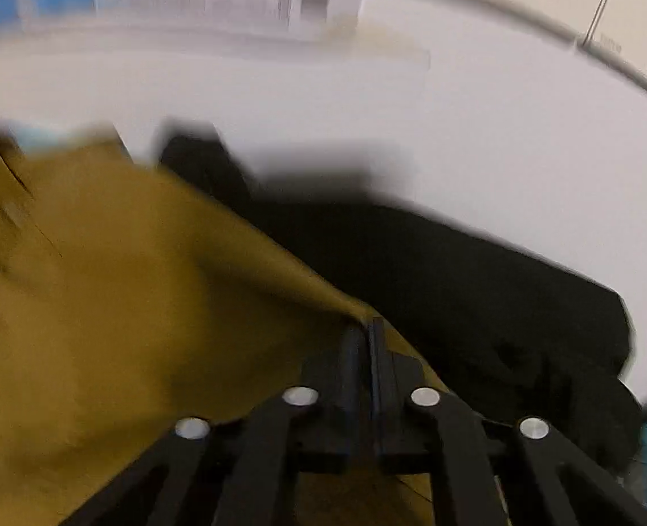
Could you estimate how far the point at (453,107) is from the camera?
Looking through the camera, the point at (453,107) is about 16.9 cm away.

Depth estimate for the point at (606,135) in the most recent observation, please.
The point at (606,135) in the most recent observation lies at roughly 14.4 cm from the camera.

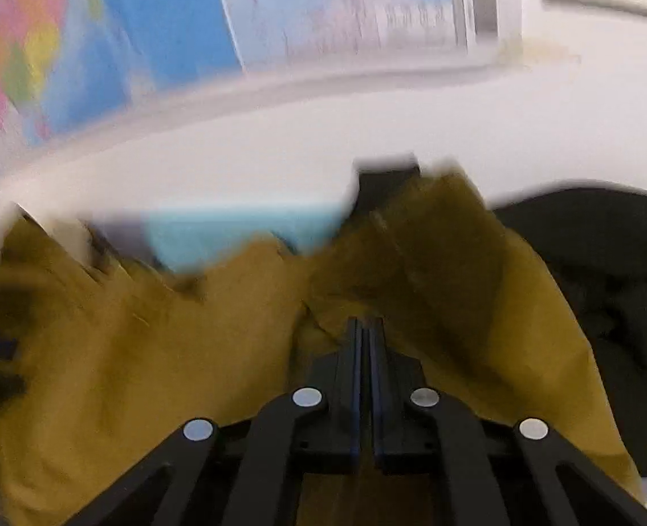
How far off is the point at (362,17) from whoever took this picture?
Measured from the camera, the point at (362,17) is 16.3 cm away.

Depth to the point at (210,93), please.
Seen from the camera, the point at (210,93) lies at a depth of 22.2 cm.

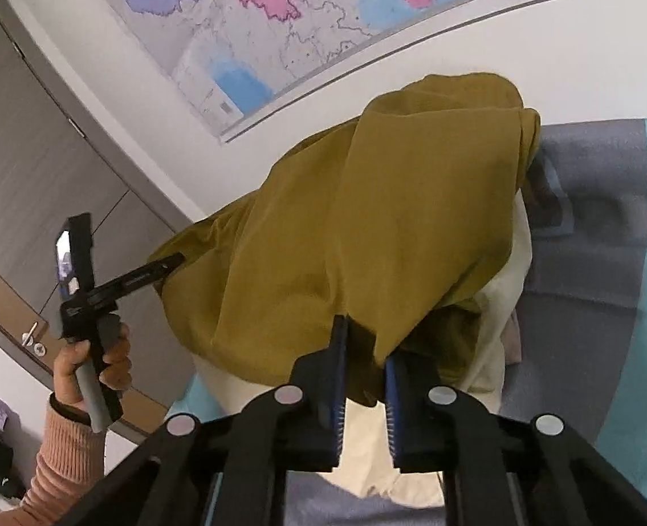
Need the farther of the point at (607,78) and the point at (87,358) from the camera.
Between the point at (607,78) and the point at (87,358), the object deeper in the scene is the point at (87,358).

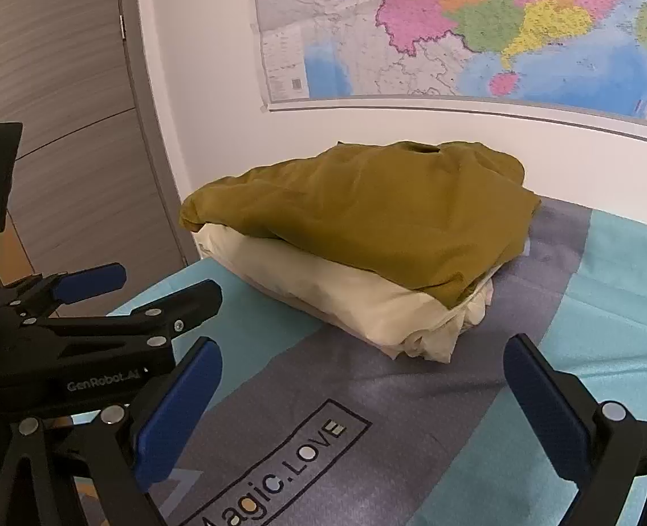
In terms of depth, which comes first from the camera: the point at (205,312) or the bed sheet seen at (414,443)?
Of the point at (205,312) and the bed sheet seen at (414,443), nearest the camera position is the point at (205,312).

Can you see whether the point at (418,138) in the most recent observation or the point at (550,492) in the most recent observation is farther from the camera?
Depth comparison of the point at (418,138) in the most recent observation and the point at (550,492) in the most recent observation: the farther is the point at (418,138) in the most recent observation.

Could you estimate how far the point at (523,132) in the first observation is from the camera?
Relative to the camera, the point at (523,132) in the first observation sits at a depth of 16.6 cm.

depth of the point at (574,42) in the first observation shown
The photo places the point at (574,42) in the first observation shown at a depth of 11.4 cm.

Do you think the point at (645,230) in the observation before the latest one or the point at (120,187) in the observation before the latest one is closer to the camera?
Between the point at (645,230) in the observation before the latest one and the point at (120,187) in the observation before the latest one, the one closer to the camera is the point at (645,230) in the observation before the latest one.

